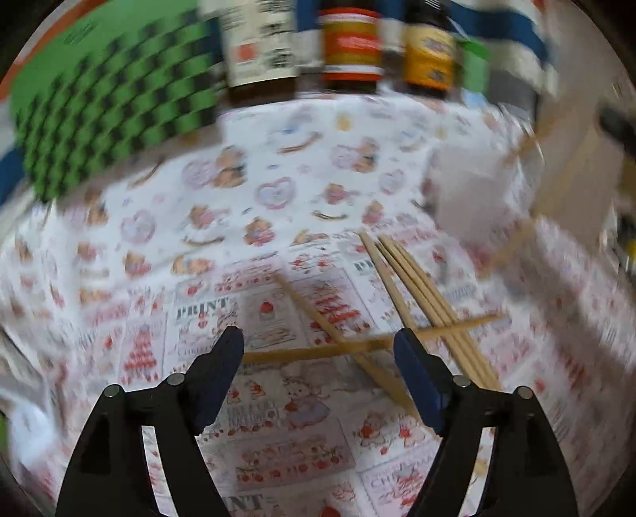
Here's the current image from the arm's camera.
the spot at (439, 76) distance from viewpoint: 195 mm
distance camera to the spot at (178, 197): 178 mm
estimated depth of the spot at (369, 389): 143 mm
